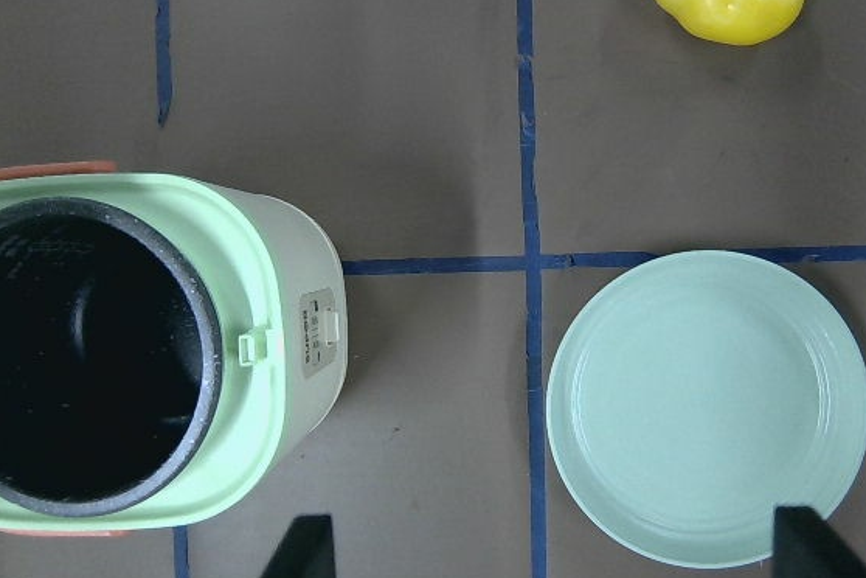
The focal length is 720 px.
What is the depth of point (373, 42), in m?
0.479
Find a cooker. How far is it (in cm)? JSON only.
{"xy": [289, 325], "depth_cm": 33.7}
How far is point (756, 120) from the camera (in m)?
0.467
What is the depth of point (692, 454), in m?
0.471
